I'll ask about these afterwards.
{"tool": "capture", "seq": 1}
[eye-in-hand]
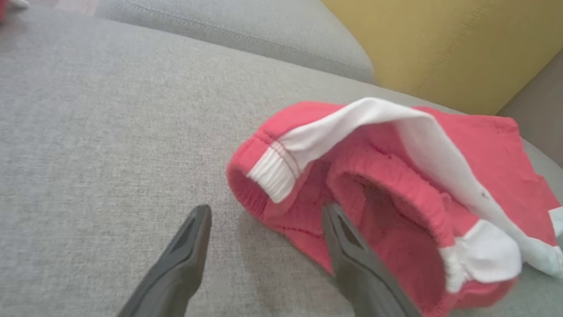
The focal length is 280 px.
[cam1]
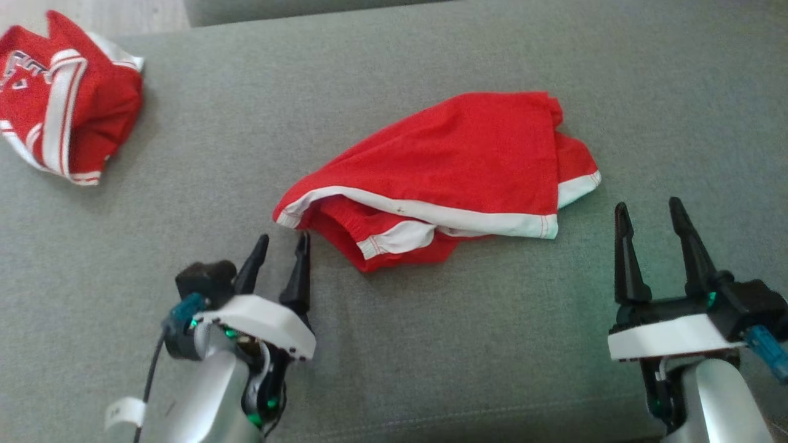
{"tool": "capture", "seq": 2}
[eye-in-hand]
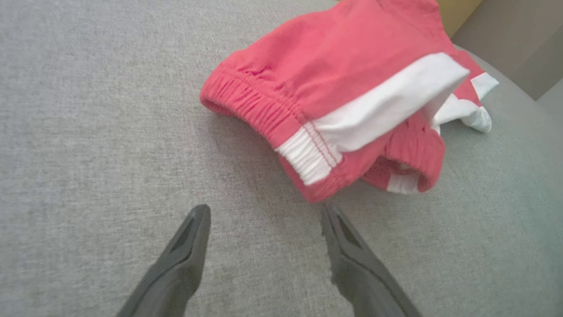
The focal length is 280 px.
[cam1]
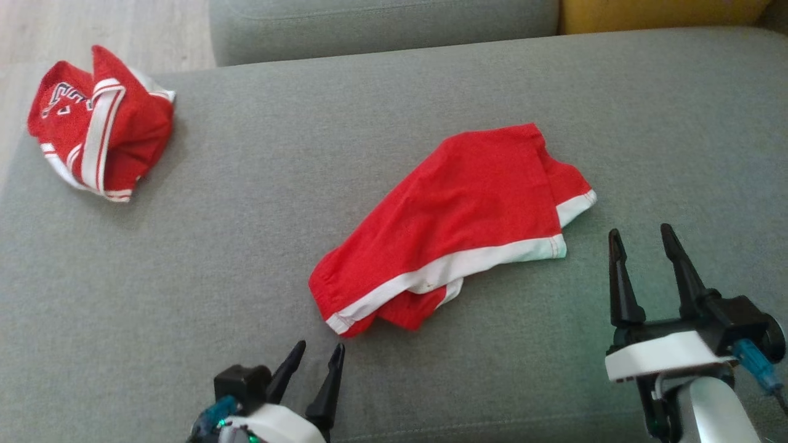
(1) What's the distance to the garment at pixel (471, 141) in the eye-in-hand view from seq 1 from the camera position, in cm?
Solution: 26.2 cm
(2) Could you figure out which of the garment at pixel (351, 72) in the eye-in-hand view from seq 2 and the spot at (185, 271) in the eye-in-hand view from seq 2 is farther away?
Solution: The garment at pixel (351, 72) in the eye-in-hand view from seq 2
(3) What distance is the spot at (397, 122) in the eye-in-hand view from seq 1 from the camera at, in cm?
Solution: 12.0 cm
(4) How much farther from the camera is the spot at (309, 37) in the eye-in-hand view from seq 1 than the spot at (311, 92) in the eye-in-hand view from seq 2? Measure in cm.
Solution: 46.0 cm
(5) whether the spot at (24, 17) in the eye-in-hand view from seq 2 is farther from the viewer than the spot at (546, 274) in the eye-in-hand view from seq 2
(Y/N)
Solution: N
